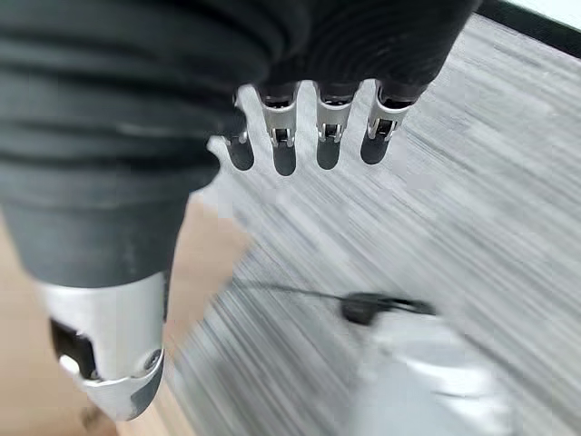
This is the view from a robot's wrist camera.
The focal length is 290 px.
[request] Depth to the point at (x=319, y=298), please.
[reply] 65.2 cm
[request] What's the range from the camera to the point at (x=493, y=94)?
[reply] 65.6 cm
[request] Which of the point at (x=487, y=323) and the point at (x=56, y=155) is the camera farther from?
[reply] the point at (x=487, y=323)
[request] The point at (x=487, y=323) and the point at (x=493, y=94): distance?
[reply] 51.4 cm
[request] Work out how far the point at (x=488, y=19) is from the point at (x=286, y=64).
[reply] 93.7 cm
[request] Which is the more distant of the point at (x=488, y=19) and the point at (x=286, y=64)?
[reply] the point at (x=488, y=19)
[request] How far does the point at (x=292, y=421) lie from the point of view of this shot?
[reply] 60.1 cm
